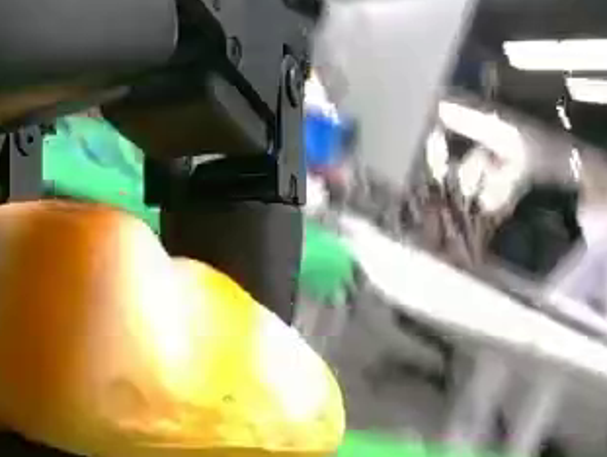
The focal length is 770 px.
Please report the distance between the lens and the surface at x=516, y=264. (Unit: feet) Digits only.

9.6

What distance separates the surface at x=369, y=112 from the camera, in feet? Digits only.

4.8

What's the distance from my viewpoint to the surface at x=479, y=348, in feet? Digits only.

3.5

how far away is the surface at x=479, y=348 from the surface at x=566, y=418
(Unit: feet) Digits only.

5.9

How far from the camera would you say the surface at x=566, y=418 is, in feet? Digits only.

8.9

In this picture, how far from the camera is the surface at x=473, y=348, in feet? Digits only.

3.5

